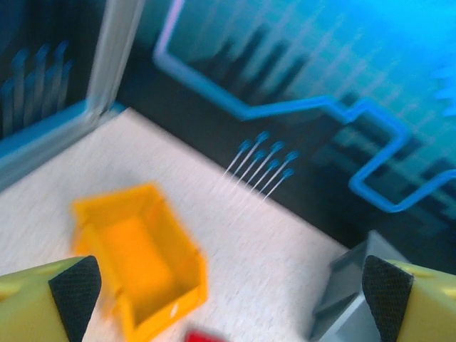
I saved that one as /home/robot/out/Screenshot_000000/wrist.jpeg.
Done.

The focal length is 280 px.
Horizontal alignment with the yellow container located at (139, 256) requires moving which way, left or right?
left
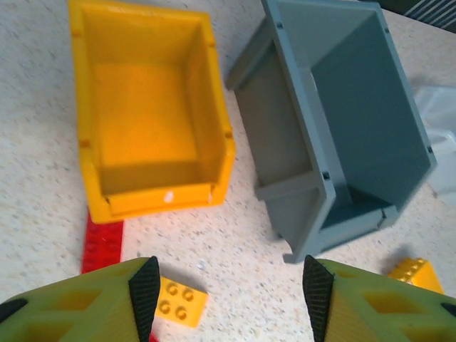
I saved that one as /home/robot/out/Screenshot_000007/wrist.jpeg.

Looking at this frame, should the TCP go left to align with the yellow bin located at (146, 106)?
yes
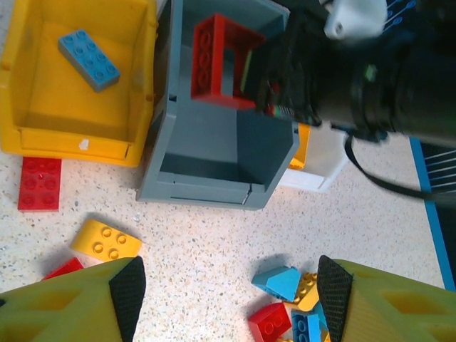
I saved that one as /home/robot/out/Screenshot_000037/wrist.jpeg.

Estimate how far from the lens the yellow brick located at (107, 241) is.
approximately 27.3 cm
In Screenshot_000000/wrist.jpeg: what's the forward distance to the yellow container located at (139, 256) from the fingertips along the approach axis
approximately 23.0 cm
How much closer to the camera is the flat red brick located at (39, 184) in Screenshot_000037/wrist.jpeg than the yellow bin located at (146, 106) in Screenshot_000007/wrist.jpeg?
4.1 cm
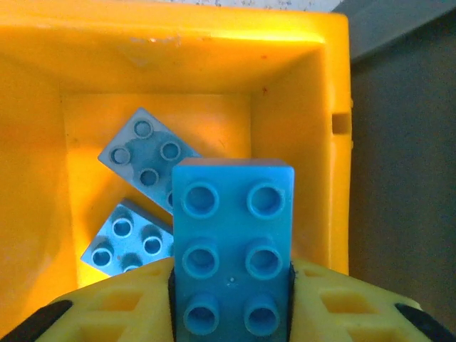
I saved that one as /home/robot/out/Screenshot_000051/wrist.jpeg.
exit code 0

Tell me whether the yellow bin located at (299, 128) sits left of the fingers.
no
